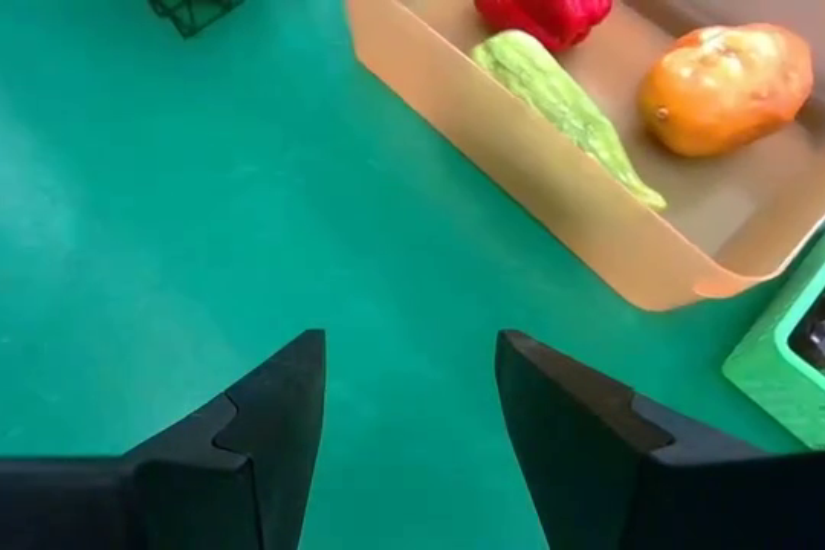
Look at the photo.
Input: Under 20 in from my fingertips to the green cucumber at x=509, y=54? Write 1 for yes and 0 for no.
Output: 1
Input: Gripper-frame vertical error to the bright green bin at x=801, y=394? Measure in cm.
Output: Down 5.6 cm.
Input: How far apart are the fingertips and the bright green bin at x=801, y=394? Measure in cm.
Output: Roughly 17.7 cm.
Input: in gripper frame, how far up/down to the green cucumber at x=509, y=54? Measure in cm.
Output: Up 7.1 cm.
